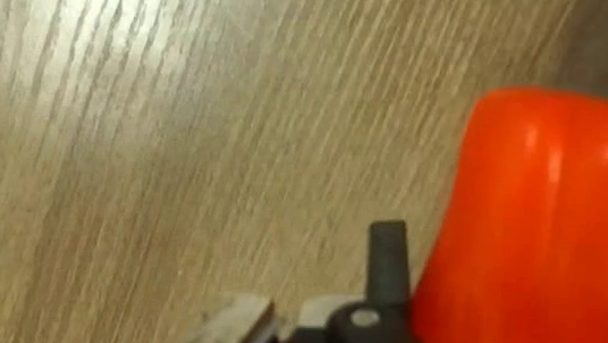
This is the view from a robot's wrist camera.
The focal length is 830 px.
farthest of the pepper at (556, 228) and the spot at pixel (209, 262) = The spot at pixel (209, 262).
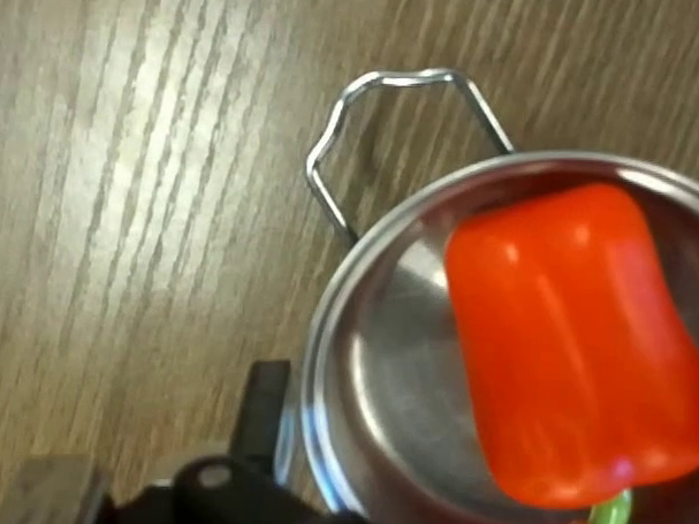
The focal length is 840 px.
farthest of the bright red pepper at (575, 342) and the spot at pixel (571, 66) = The spot at pixel (571, 66).
